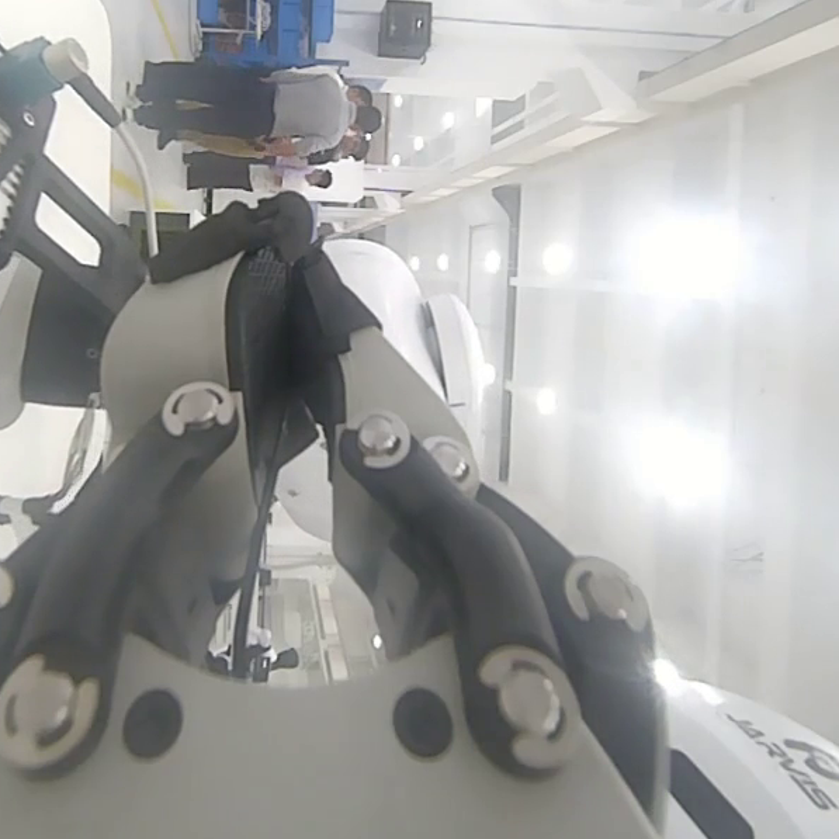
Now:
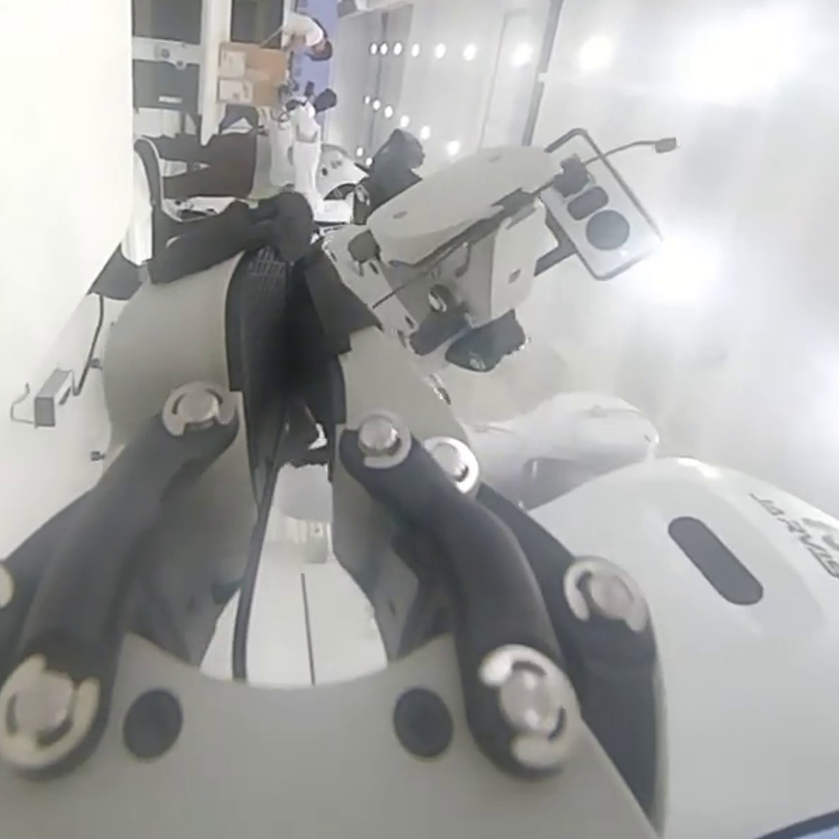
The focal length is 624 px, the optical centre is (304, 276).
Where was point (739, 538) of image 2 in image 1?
[724, 772]
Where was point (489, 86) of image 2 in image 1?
[466, 291]
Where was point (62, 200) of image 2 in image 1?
[29, 438]
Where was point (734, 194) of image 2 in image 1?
[719, 381]
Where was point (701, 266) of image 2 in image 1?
[707, 456]
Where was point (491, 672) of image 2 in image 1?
on the gripper
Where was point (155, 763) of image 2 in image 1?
on the gripper
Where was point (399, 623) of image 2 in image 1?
on the gripper
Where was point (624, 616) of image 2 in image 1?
on the gripper
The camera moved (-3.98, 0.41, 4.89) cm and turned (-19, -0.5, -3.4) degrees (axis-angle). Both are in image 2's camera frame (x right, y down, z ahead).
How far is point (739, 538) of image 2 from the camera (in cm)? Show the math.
Match in image 1: (724, 772)
Lens distortion: small
With the camera's turn undone = (724, 772) rotated by (19, 0.5, 3.4) degrees = (638, 517)
Parallax in x = 638 - 739 = -101 px
Pixels from centre = 638 - 304 = 334 px
Depth = (focal length · move right - pixels from centre · move ahead) / parallax = (624 · (-3.98) - 334 · 4.89) / (-101) = (-2483.52 - 1633.26) / (-101) = -4116.78 / (-101) = 40.8 cm
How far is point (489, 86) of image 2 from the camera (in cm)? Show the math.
Match in image 1: (466, 291)
Lens distortion: small
With the camera's turn undone = (466, 291) rotated by (19, 0.5, 3.4) degrees = (485, 88)
Parallax in x = 485 - 489 = -4 px, too small to triangulate
Estimated depth ≈ 668.7 cm
